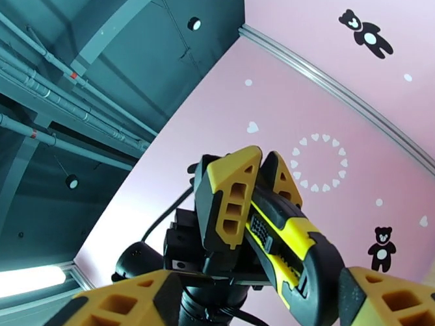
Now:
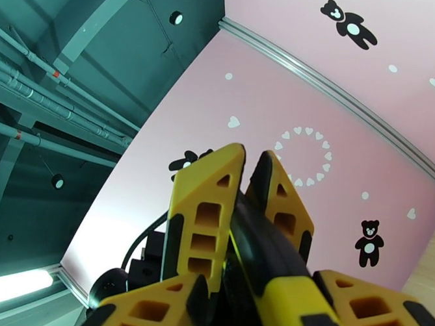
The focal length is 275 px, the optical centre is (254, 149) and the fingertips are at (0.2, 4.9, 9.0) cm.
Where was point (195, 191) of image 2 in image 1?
[231, 175]
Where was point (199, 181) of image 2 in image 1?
[234, 169]
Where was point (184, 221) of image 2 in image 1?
[223, 195]
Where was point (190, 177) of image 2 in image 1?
[225, 166]
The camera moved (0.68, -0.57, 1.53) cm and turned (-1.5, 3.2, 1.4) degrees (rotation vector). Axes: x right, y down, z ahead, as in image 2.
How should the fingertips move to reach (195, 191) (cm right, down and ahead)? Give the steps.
Match in image 1: (231, 175)
Lens distortion: too large to triangulate
Estimated depth ≈ 10.2 cm
Right of the camera = (x - centre x) * depth / focal length = (195 - 254) * 10.2 / 275 = -2.2 cm
Down from the camera = (y - centre y) * depth / focal length = (191 - 149) * 10.2 / 275 = 1.6 cm
Offset = (right, down, depth) - fingertips = (-2.2, 1.6, 10.2) - (0.2, 4.9, 9.0) = (-2.4, -3.3, 1.2) cm
Between the fingers? no
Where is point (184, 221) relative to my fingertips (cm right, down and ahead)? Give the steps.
Match in image 1: (223, 195)
Lens distortion: too large to triangulate
Estimated depth ≈ 10.0 cm
Right of the camera ≈ -2.7 cm
Down from the camera ≈ 2.8 cm
Offset = (right, down, depth) - fingertips = (-2.7, 2.8, 10.0) - (0.2, 4.9, 9.0) = (-2.9, -2.1, 1.0) cm
Between the fingers? no
